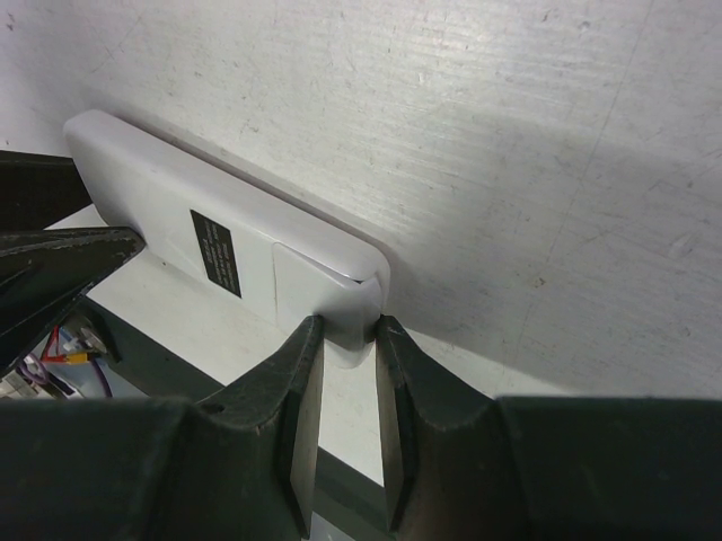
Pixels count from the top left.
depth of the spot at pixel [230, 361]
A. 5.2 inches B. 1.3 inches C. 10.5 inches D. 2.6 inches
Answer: C.
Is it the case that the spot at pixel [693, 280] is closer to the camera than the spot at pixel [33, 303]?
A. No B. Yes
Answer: B.
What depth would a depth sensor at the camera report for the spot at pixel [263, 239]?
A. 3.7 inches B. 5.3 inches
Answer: B.
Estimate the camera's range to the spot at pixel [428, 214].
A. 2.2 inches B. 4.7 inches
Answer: B.
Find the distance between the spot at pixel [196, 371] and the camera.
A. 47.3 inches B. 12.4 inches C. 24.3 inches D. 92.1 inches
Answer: B.
